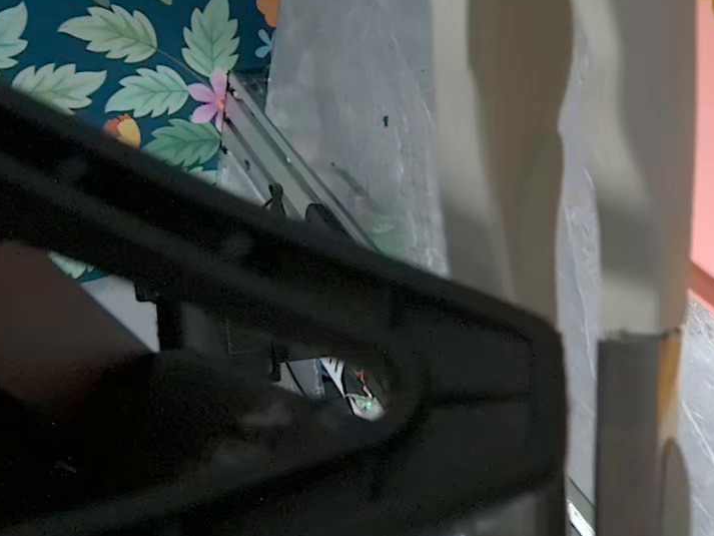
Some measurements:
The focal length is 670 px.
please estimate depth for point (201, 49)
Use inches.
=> Its depth is about 29.4 in.
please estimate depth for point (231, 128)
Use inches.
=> Its depth is about 30.4 in.
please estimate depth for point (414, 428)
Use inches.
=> Its depth is about 2.4 in.
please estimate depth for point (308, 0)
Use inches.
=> Its depth is about 23.9 in.
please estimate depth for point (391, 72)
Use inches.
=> Its depth is about 19.7 in.
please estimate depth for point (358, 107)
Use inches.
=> Its depth is about 21.4 in.
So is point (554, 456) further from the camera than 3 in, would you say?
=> nope
